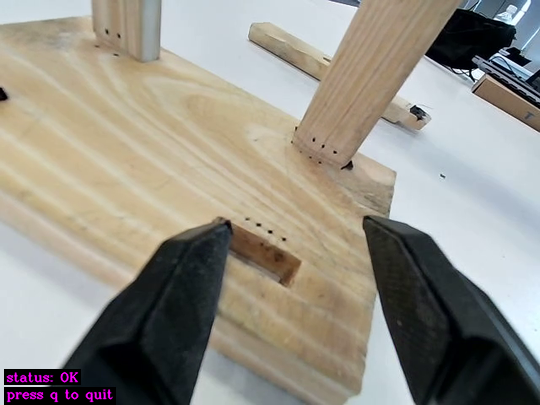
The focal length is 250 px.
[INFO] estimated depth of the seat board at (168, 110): 14 cm
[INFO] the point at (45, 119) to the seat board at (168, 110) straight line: 5 cm
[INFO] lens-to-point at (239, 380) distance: 10 cm
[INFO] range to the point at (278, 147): 15 cm
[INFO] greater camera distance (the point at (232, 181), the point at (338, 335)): The point at (232, 181)
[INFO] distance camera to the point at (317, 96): 16 cm
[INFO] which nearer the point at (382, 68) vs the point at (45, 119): The point at (45, 119)
